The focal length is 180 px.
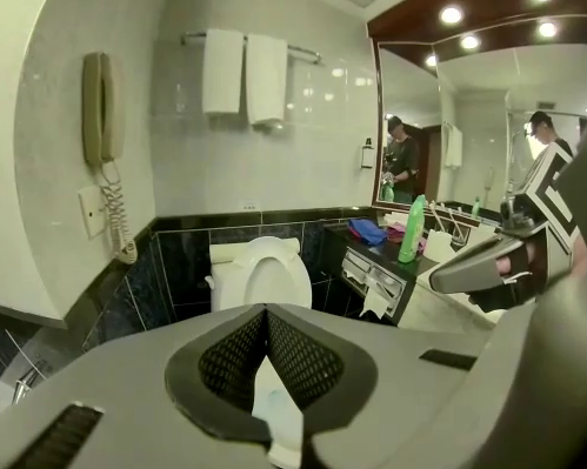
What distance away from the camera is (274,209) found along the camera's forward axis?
2.664 ft

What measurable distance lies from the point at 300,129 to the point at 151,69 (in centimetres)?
67.8

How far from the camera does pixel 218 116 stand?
1.852 feet

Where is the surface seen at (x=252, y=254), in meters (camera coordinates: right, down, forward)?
(-0.139, 0.070, 0.596)

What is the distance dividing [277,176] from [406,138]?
2.707 ft

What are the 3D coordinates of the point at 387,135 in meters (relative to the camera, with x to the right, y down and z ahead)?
(0.579, -0.568, 0.930)

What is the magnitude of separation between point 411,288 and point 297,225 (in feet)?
1.823

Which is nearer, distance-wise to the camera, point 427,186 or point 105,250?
point 105,250

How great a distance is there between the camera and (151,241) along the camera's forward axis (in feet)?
1.735

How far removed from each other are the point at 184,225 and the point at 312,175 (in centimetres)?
63.0

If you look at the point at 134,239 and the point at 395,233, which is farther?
the point at 395,233

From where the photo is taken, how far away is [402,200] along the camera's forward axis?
1014 millimetres

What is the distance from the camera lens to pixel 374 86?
2.693 feet

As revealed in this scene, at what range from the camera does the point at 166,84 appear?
42.5cm

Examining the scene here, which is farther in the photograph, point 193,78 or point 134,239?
point 193,78

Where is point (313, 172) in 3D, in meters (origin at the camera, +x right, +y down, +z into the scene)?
(0.101, -0.298, 0.831)

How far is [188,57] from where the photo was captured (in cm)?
41.6

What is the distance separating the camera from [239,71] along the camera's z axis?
465 mm

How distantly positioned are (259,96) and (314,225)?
649mm

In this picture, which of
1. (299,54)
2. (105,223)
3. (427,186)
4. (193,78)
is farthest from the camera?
(427,186)

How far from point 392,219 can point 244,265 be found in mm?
837

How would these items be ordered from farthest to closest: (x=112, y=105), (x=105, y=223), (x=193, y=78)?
1. (x=193, y=78)
2. (x=105, y=223)
3. (x=112, y=105)

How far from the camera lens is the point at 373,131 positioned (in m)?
0.909
